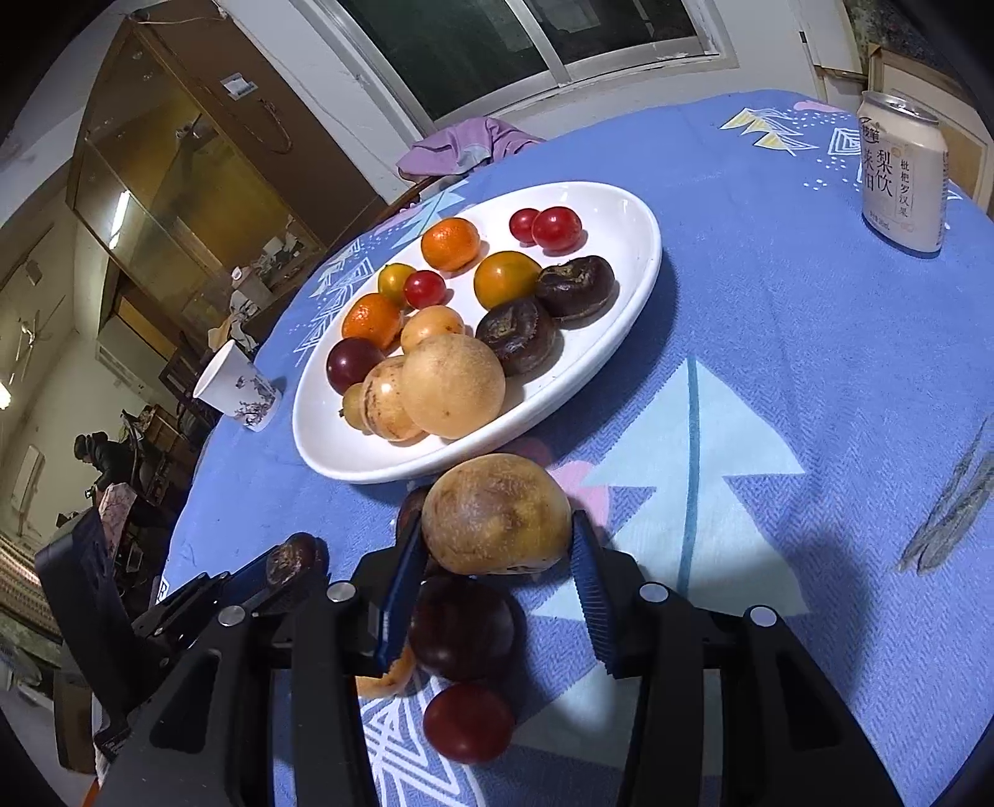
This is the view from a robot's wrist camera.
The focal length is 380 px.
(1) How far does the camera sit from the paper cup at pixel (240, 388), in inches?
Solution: 12.4 in
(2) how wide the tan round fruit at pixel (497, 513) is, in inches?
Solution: 1.7 in
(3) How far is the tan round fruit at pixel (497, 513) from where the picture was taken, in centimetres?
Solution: 9.9 cm
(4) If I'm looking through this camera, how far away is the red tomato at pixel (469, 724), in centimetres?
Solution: 9.2 cm
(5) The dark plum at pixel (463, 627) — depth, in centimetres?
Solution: 11.0 cm
